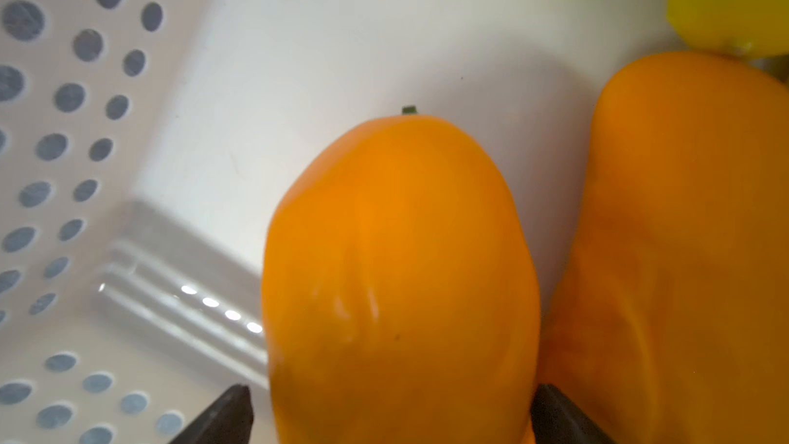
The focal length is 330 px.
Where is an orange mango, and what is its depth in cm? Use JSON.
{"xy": [398, 265], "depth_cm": 7.1}
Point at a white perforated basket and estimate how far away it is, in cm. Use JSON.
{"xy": [20, 139], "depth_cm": 8.4}
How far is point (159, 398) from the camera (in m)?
0.13
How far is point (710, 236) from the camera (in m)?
0.09
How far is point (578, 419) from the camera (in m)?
0.08
